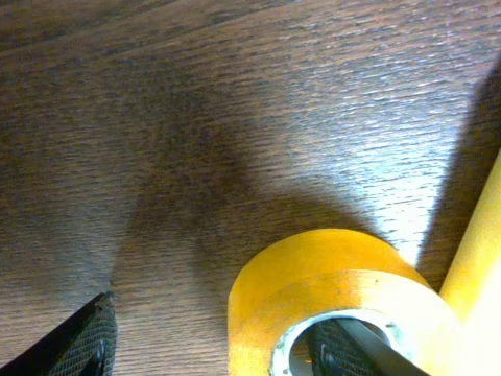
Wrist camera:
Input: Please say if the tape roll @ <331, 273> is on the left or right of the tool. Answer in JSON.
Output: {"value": "right"}
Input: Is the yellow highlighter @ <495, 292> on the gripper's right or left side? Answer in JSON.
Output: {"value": "right"}
